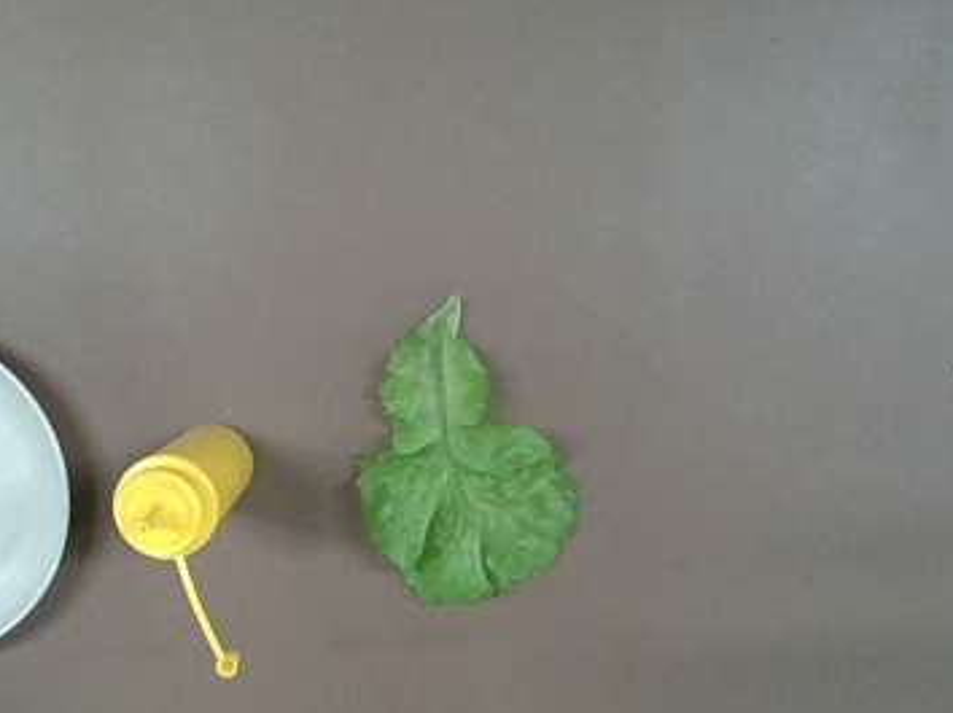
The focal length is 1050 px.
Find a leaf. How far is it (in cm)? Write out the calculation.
Pixel: (467, 501)
Endpoints: (388, 376), (519, 580)
Size in pixels = √((519 − 388)² + (580 − 376)²) = 242 px
Physical size ≈ 13.8 cm
Distance from the camera = focal length × physical size / size in pixels = 1050 × 13.8 / 242 = 59.9 cm
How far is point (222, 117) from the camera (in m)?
0.57
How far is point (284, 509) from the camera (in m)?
0.61
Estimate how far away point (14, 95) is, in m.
0.57
